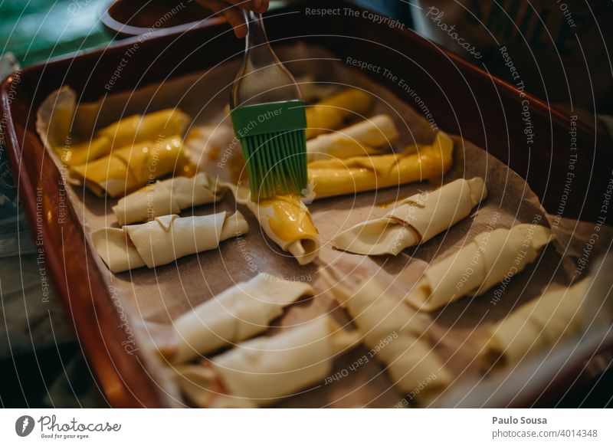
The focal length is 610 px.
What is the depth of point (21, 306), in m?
0.301
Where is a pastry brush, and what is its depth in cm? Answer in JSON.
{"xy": [268, 119], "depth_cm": 33.0}
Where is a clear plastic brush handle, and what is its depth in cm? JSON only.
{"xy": [261, 70], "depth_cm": 33.7}
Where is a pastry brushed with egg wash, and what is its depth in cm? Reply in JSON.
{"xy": [380, 168], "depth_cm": 38.5}
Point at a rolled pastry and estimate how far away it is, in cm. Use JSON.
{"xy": [267, 366], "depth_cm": 28.9}
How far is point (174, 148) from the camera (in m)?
0.414
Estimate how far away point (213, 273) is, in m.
0.338
